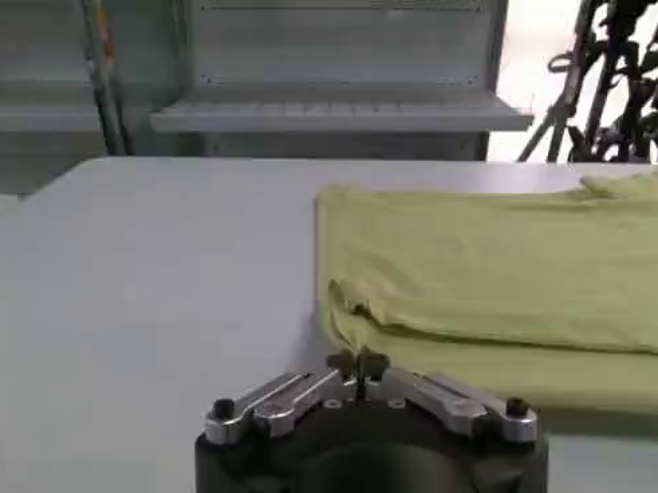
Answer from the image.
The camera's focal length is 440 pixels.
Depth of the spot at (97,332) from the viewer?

268 millimetres or so.

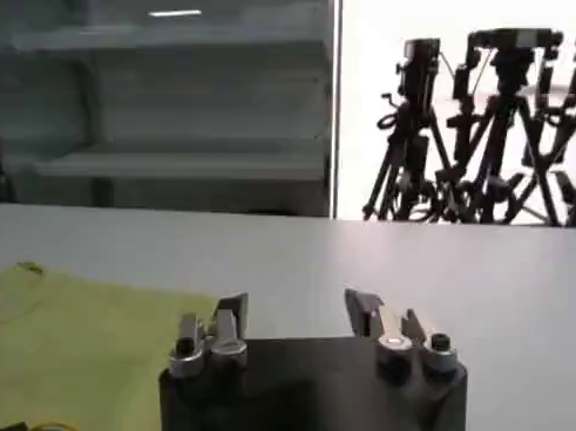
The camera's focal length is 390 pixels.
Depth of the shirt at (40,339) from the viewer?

323 millimetres or so.

